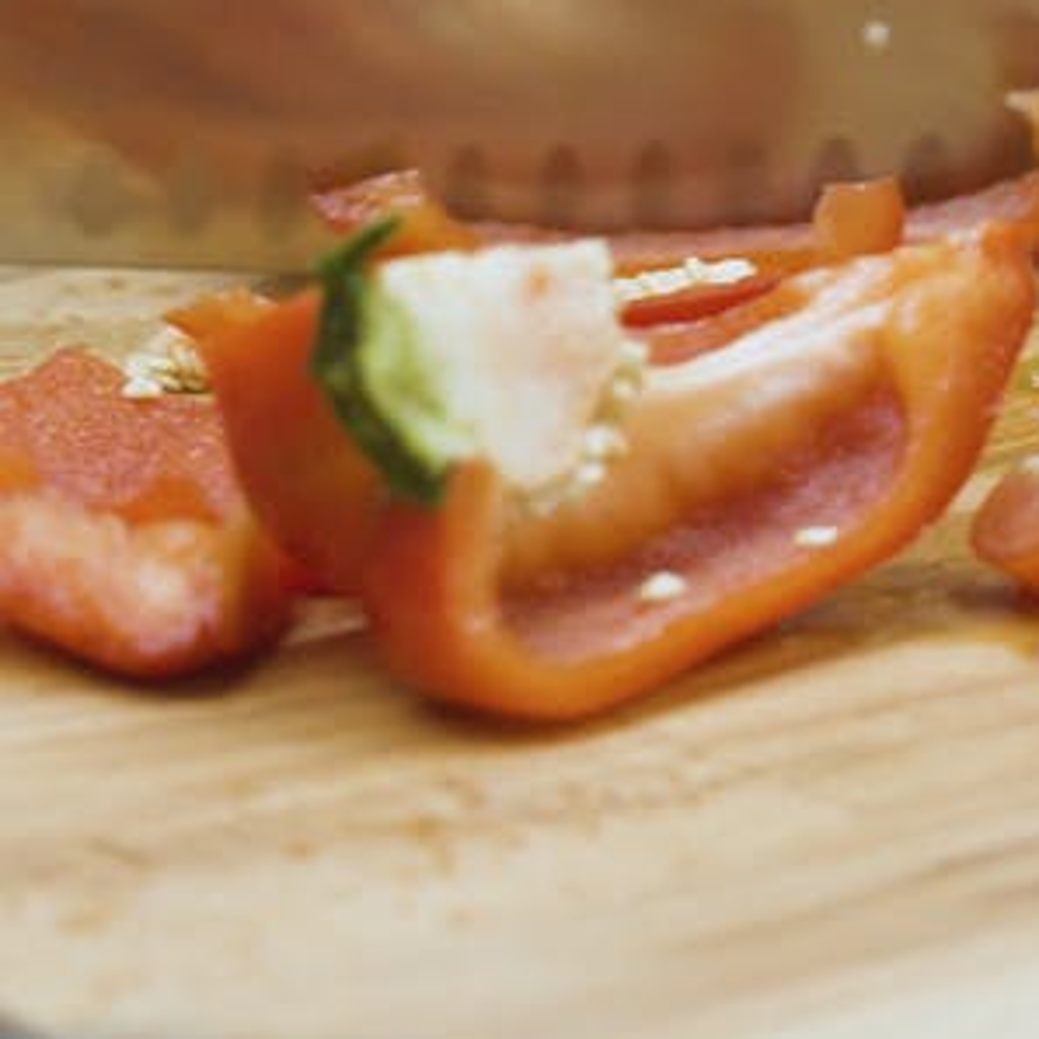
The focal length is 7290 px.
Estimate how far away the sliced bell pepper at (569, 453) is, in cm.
88.1
